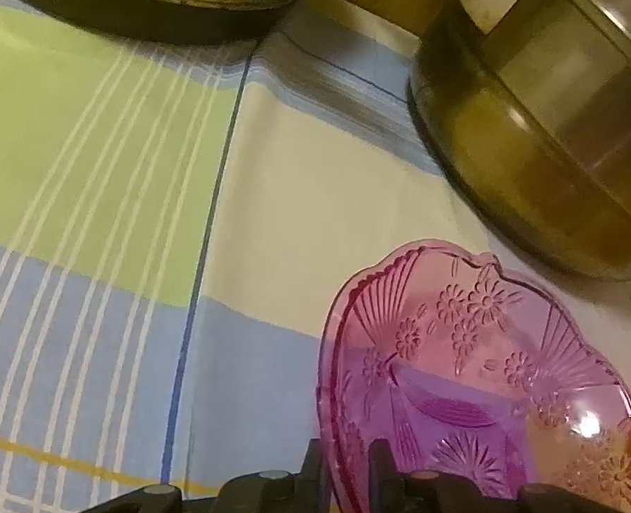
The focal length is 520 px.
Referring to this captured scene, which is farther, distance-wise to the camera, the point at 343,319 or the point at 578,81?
the point at 578,81

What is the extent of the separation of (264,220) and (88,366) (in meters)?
0.11

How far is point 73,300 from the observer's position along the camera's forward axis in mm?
173

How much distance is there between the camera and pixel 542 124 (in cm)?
26.1

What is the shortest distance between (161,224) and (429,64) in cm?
21.2

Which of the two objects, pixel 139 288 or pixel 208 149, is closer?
pixel 139 288

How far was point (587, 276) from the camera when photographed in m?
0.32

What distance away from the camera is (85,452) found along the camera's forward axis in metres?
0.14

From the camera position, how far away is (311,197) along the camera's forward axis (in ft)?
0.85

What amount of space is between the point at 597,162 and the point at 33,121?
0.931ft

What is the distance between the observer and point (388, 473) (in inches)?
4.10

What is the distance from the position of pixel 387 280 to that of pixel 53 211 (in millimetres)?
135

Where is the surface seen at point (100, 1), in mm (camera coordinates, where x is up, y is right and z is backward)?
(143, -118, -245)

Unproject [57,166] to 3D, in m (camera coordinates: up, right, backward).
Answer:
(0.041, -0.110, -0.202)

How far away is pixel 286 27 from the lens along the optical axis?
0.35 metres

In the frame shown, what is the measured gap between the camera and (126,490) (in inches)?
5.68

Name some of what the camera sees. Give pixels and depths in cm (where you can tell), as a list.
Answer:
- pink glass dish [457, 385]
- checked tablecloth [15, 231]: 17.7 cm
